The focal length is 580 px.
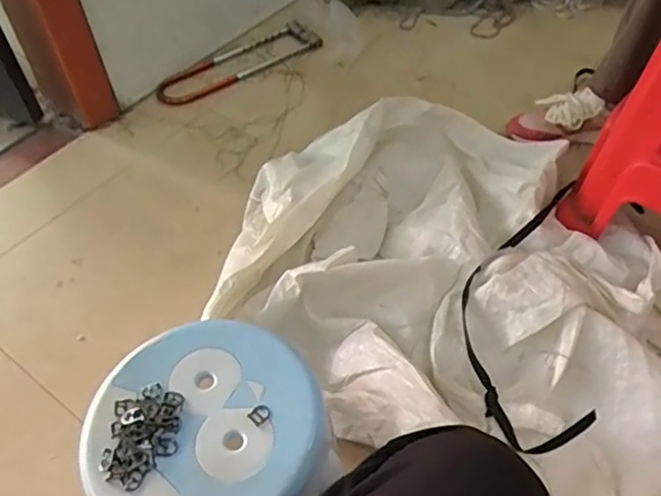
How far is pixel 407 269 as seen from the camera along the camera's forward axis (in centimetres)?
79.5

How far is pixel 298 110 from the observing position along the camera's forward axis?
1184 mm

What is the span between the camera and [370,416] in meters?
0.668

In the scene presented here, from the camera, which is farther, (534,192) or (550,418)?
(534,192)

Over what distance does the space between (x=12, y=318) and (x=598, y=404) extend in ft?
2.751

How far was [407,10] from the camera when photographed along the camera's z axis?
4.609 feet

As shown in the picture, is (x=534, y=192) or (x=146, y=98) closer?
(x=534, y=192)

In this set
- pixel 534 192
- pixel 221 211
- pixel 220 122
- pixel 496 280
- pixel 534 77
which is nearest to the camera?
pixel 496 280

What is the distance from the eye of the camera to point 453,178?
0.976 meters

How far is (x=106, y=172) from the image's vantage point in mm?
1075

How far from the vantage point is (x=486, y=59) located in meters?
1.273

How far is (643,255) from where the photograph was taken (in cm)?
89.1

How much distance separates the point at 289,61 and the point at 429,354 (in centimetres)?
75.4

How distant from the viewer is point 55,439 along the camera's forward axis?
76.7 centimetres

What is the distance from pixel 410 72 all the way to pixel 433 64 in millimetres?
63

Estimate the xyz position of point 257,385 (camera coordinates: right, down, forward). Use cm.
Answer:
(-7.3, 13.7, 58.4)

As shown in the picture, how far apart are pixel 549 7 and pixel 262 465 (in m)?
1.300

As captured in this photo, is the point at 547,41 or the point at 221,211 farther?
the point at 547,41

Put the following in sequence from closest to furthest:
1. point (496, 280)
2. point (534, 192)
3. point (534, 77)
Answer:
point (496, 280) < point (534, 192) < point (534, 77)

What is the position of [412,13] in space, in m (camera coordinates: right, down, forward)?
(0.196, -0.560, 1.397)

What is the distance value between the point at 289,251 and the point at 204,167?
1.019ft

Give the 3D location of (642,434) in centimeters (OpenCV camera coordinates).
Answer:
(37.8, 22.5, 70.6)

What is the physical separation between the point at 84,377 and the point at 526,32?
1165 mm
